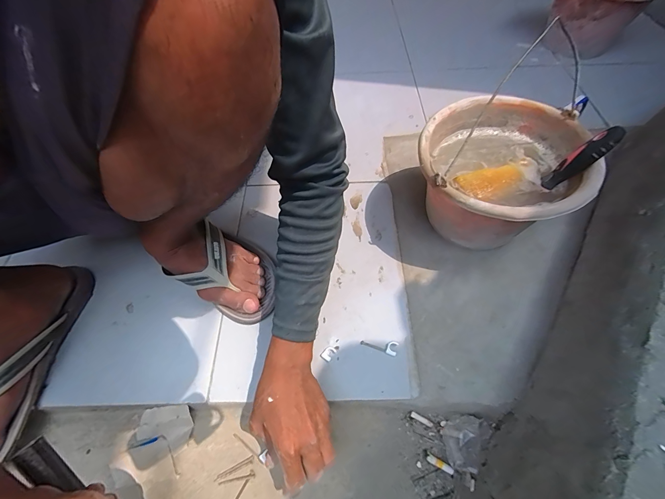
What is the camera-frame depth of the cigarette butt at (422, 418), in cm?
42.5
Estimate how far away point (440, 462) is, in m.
0.395
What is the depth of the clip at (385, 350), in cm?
44.2
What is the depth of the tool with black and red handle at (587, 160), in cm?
41.5
